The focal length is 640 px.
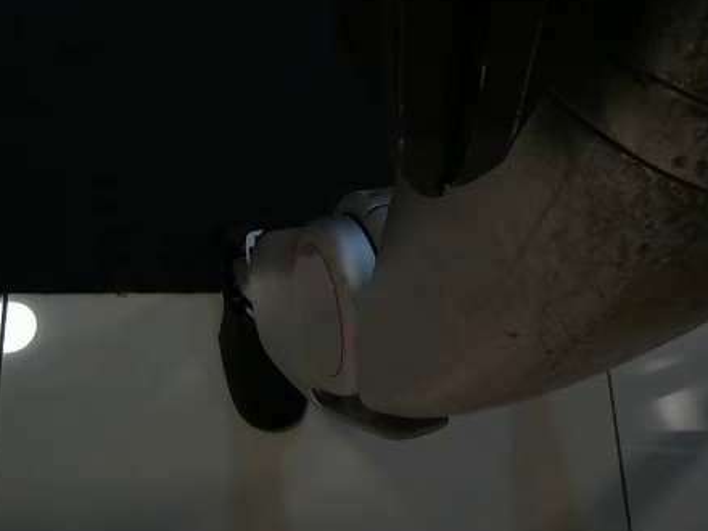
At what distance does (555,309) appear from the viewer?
13.0cm

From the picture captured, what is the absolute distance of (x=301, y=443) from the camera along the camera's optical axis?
55.5 centimetres

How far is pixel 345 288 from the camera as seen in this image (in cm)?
23.4

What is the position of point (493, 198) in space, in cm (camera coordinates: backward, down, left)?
(-12.2, -1.3, -2.7)

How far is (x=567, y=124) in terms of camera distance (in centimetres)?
9.4

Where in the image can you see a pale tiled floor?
(115, 502)

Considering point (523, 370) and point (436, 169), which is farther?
point (523, 370)

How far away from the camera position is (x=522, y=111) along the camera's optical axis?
0.280ft

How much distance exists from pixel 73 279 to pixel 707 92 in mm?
546

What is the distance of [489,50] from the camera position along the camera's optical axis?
0.073 m

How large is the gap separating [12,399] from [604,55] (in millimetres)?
538

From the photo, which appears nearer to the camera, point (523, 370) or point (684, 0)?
point (684, 0)

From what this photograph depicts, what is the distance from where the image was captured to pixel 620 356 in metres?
0.143

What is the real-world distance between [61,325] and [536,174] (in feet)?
1.648

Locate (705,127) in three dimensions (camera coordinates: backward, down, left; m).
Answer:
(-0.082, -0.018, -0.047)

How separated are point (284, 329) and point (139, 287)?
0.291 meters

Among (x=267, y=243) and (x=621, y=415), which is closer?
(x=267, y=243)

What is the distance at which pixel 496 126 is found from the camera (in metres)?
0.087
